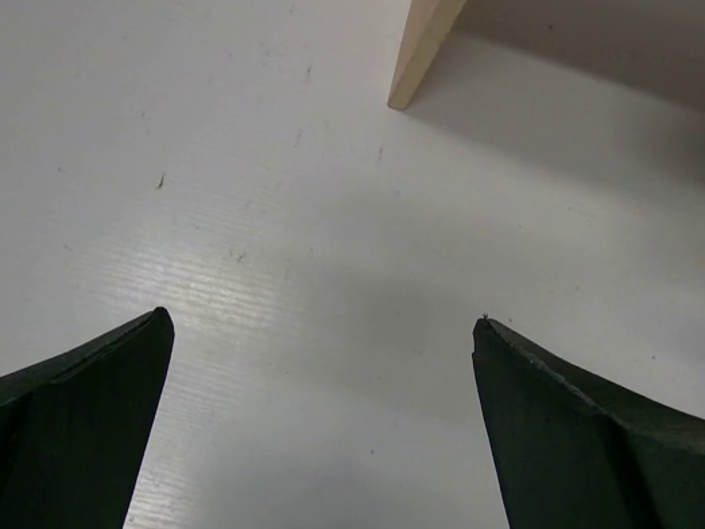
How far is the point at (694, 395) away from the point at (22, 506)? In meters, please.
around 0.47 m
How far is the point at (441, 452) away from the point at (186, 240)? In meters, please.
around 0.23 m
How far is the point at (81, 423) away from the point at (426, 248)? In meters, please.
around 0.33 m
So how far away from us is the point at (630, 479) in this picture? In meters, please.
around 0.07 m
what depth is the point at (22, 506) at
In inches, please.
around 3 in
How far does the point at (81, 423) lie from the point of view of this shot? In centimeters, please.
around 10 cm
